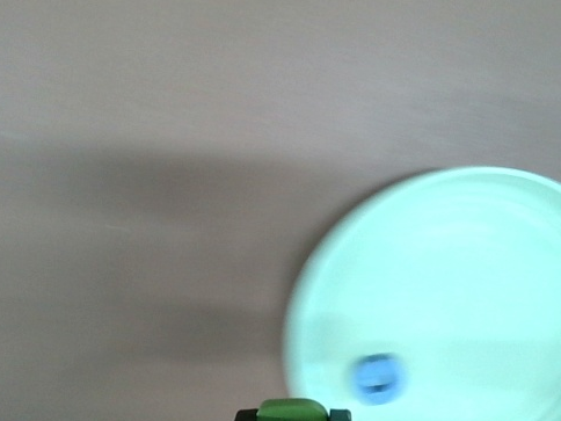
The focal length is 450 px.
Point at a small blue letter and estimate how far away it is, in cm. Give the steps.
Location: (377, 380)
Edge pixels: (353, 383), (403, 375)
Apparent size = sqrt((403 - 353)^2 + (383 - 375)^2) = 51 px
True size: about 3.1 cm
Distance = focal length * true size / apparent size = 450 * 3.1 / 51 = 27.4 cm
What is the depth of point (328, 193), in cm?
25.2
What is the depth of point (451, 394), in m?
0.282
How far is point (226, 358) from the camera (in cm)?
27.3
